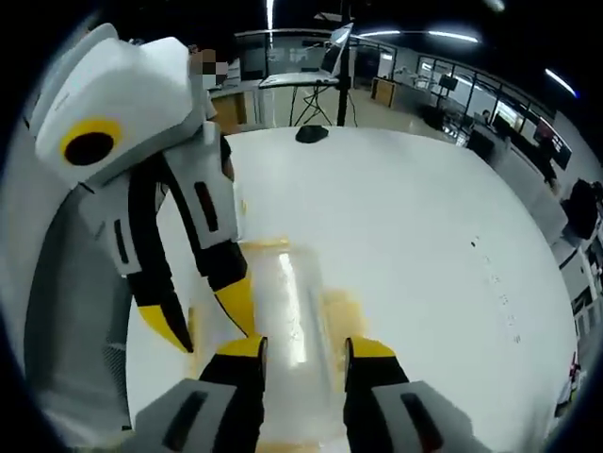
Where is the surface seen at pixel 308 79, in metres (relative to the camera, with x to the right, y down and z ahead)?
(0.022, -0.560, 0.527)

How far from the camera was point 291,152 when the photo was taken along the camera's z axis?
439 mm

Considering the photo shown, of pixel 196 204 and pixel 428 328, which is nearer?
pixel 196 204

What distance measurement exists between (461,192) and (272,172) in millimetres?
465

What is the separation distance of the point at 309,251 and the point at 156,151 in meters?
0.22

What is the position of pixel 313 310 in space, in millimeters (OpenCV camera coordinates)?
(13, 80, 217)

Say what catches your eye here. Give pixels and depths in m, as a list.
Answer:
- tripod [342, 104]: 0.722 m
- container [291, 284]: 0.237 m

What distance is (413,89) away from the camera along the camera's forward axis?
2984 mm

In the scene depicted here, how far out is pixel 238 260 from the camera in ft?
0.34

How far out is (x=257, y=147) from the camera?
459mm

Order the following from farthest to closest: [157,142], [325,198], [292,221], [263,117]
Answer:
[263,117] > [325,198] > [292,221] > [157,142]

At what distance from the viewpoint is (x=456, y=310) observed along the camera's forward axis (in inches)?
8.01

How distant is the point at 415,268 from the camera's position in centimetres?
24.8

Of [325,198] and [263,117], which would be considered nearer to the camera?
[325,198]

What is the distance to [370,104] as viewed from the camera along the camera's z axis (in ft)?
11.46

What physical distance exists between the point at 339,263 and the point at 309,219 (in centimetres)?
8.7

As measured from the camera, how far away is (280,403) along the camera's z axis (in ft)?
0.49

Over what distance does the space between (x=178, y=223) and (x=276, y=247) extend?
0.617ft
